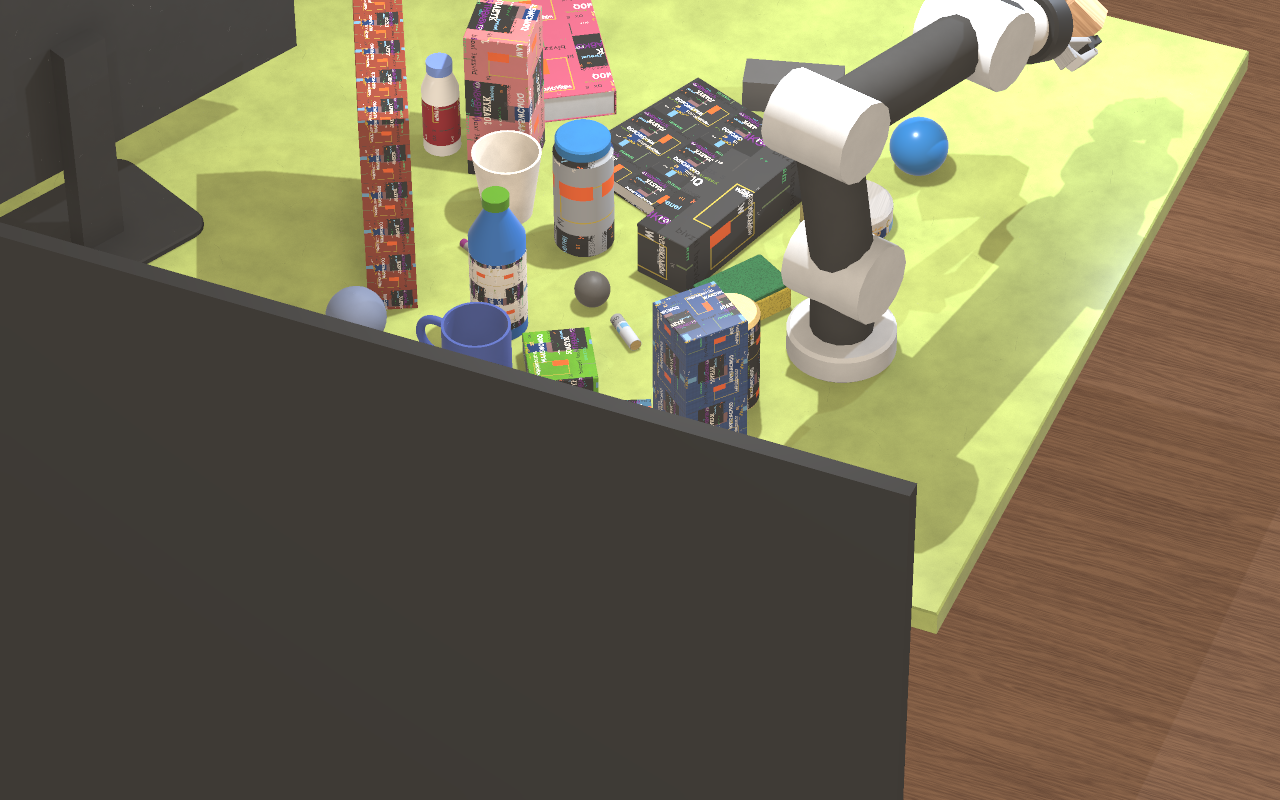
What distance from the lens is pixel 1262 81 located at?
22.067ft

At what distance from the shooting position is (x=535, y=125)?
5405mm

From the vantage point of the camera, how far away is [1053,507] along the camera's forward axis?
6076mm

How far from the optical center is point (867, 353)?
16.885 feet

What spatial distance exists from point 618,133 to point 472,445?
734mm

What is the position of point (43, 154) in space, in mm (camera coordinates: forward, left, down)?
(5232, 651, -268)

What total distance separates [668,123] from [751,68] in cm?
12.2

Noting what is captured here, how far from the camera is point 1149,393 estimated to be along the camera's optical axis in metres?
6.24

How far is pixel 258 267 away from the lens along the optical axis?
5.31 m

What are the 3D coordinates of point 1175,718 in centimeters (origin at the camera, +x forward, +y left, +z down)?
(579.7, -64.7, 38.5)

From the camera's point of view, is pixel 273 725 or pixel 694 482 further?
pixel 273 725

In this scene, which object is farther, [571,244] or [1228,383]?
[1228,383]

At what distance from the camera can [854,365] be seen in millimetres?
5144

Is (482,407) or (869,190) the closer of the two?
(482,407)

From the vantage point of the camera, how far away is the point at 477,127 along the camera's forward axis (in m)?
5.38

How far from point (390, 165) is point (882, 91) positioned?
543 mm

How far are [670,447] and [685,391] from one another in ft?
0.73
